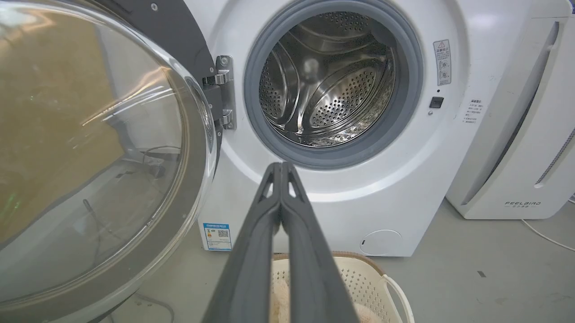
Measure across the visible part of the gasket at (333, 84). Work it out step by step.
Actual size ≈ 33.7 cm
Opposite edges: (244, 84), (422, 84)
Size in the image = 422 − 244 = 178 px
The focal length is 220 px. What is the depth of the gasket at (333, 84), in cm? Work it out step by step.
Depth = focal length × actual size / size in the image = 220 × 33.7 / 178 = 41.7 cm
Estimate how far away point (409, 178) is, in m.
0.491
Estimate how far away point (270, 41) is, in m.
0.374
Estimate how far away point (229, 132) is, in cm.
46.3
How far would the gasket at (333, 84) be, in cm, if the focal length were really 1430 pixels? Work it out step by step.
Depth = focal length × actual size / size in the image = 1430 × 33.7 / 178 = 270.7 cm
